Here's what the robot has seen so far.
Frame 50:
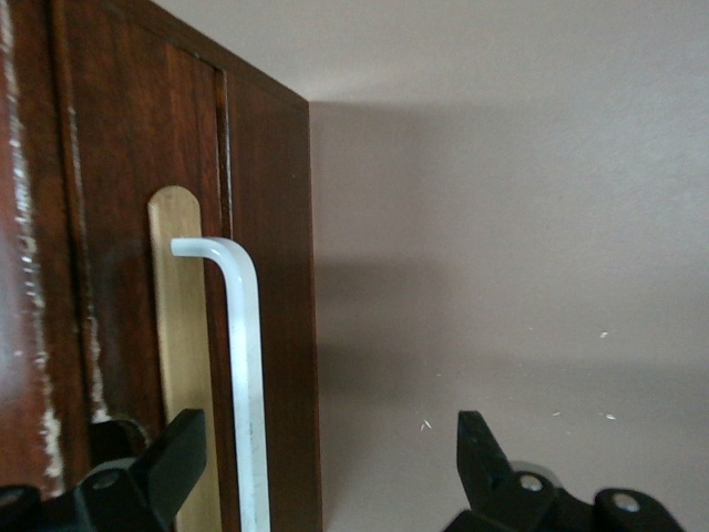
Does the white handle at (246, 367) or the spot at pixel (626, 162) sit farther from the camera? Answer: The spot at pixel (626, 162)
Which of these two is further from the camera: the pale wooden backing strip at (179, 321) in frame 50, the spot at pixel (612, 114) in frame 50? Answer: The spot at pixel (612, 114) in frame 50
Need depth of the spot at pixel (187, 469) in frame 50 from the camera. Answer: 5.3 inches
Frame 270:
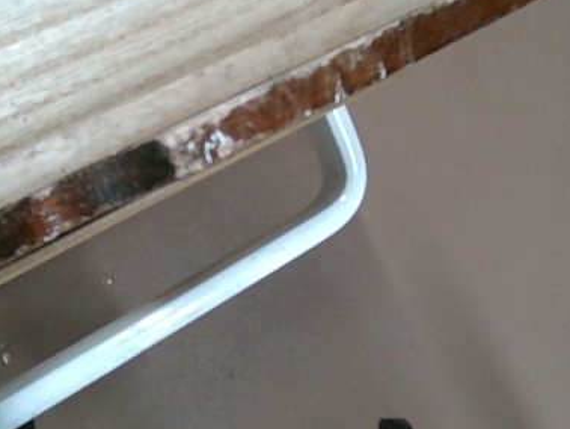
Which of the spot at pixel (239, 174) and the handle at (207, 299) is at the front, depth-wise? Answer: The handle at (207, 299)
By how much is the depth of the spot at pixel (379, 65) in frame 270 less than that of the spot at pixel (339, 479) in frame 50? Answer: 8.2 inches
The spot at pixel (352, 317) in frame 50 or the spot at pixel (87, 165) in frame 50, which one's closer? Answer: The spot at pixel (87, 165) in frame 50
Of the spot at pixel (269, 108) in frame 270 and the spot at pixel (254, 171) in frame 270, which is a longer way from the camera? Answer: The spot at pixel (254, 171) in frame 270
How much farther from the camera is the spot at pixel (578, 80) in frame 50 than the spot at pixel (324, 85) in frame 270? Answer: 5.2 inches
